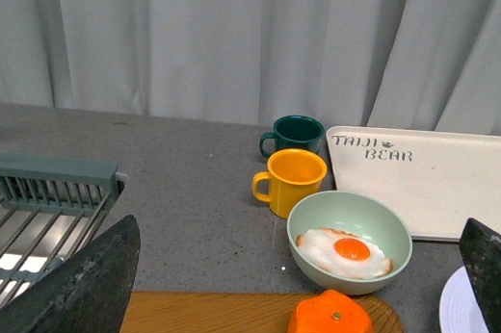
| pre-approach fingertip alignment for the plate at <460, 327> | 6.8 inches right / 9.6 inches down |
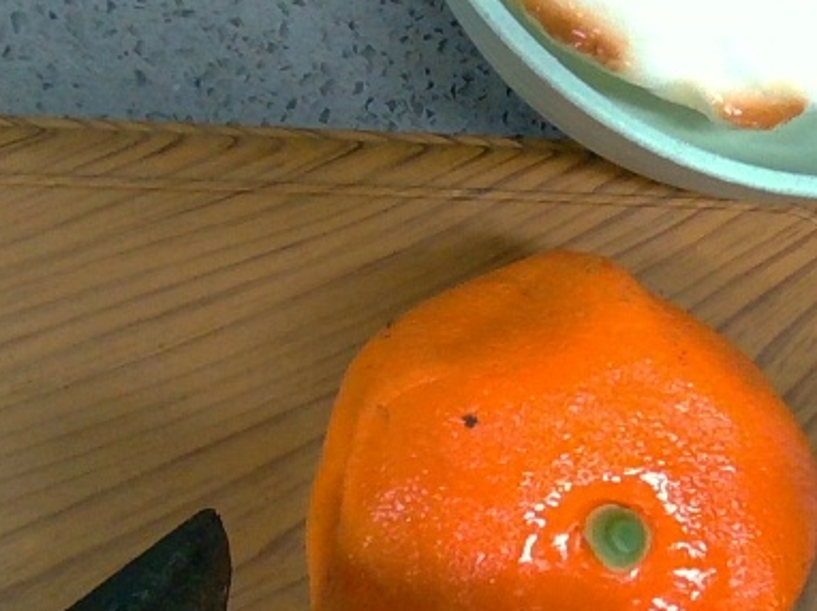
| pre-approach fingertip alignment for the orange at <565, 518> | 0.1 inches left / 0.2 inches up |
